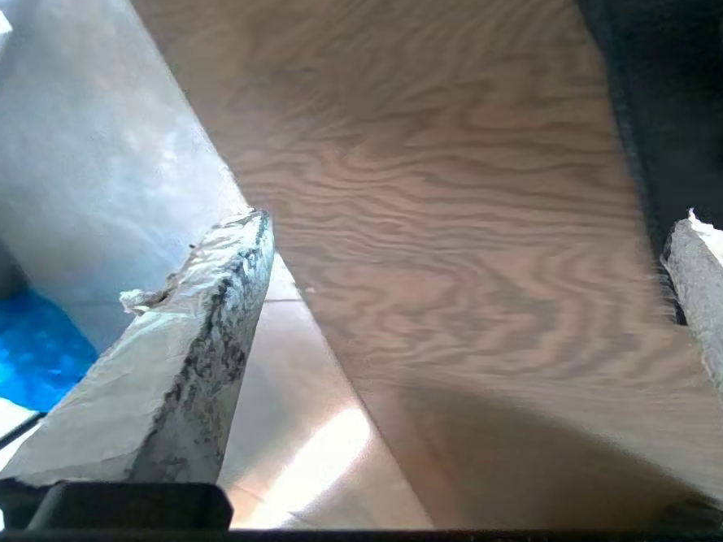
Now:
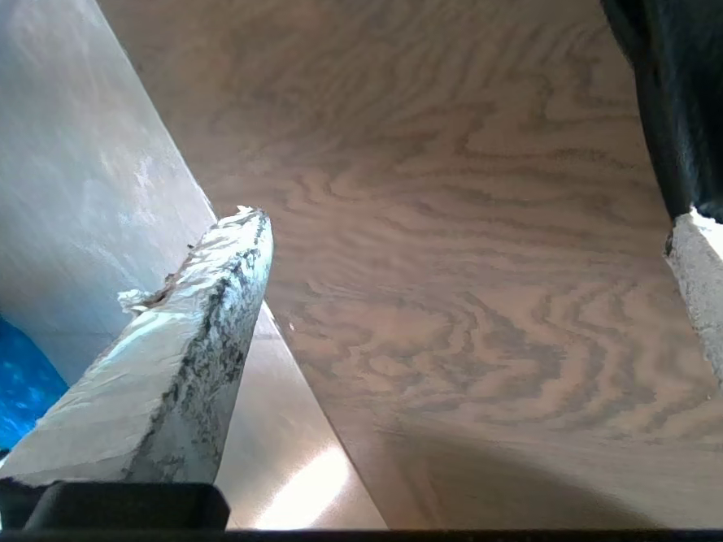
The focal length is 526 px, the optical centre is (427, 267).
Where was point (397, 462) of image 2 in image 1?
[410, 414]
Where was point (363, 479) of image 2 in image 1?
[380, 430]
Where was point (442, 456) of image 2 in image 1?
[451, 406]
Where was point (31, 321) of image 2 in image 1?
[60, 292]
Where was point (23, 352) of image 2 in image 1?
[54, 321]
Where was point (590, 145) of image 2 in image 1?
[577, 119]
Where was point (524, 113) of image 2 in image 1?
[518, 90]
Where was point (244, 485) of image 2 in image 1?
[267, 443]
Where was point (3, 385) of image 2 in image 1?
[38, 353]
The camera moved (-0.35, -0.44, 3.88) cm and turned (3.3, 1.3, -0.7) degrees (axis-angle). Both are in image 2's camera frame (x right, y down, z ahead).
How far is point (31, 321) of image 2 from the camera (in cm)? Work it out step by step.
Match in image 1: (60, 292)
Lens distortion: small
Corrected for the turn = (60, 292) rotated by (-3.3, -1.3, 0.7) degrees = (40, 318)
Disparity in x = 40 - 31 = 9 px, too small to triangulate
Estimated depth: about 132.7 cm
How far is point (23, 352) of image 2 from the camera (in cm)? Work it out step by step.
Match in image 1: (54, 321)
Lens distortion: small
Corrected for the turn = (54, 321) rotated by (-3.3, -1.3, 0.7) degrees = (32, 348)
Disparity in x = 32 - 23 = 9 px, too small to triangulate
Estimated depth: about 141.1 cm
